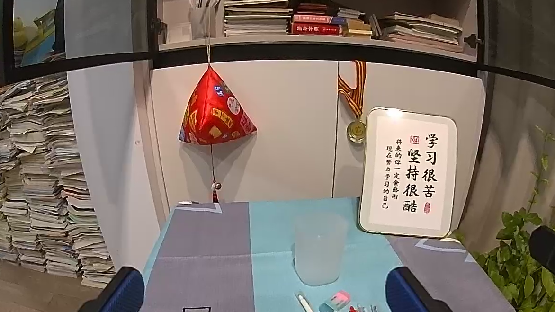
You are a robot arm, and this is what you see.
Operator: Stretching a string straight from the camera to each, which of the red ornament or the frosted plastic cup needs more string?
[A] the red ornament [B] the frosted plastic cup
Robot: [A] the red ornament
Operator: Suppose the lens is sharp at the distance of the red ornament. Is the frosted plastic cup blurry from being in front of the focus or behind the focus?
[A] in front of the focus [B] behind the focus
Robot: [A] in front of the focus
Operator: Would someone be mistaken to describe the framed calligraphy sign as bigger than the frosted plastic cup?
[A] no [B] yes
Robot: [A] no
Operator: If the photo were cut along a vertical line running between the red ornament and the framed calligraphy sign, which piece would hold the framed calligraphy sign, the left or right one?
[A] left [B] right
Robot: [B] right
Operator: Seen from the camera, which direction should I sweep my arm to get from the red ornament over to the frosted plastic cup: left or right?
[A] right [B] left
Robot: [A] right
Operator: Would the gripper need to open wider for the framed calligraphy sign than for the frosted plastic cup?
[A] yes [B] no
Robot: [A] yes
